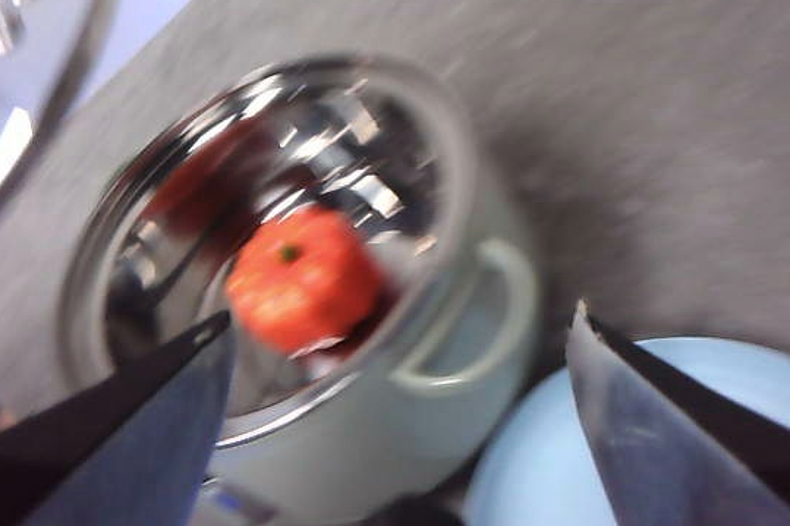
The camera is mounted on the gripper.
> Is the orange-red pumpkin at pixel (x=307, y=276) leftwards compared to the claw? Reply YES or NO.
YES
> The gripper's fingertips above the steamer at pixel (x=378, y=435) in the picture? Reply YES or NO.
YES.
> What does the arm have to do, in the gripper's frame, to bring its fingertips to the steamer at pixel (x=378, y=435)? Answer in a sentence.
The steamer at pixel (x=378, y=435) is 1.0 cm left, 12.2 cm down and 11.0 cm forward.
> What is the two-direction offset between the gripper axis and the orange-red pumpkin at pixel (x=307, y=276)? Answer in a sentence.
In the gripper's own frame, pointing the fingers straight at the orange-red pumpkin at pixel (x=307, y=276) calls for a shift of 4.9 cm left and 8.7 cm down.
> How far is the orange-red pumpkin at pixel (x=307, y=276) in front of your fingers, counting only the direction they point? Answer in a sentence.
It's 18.7 cm.
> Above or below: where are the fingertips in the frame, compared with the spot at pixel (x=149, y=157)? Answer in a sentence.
In the frame, the fingertips are below the spot at pixel (x=149, y=157).
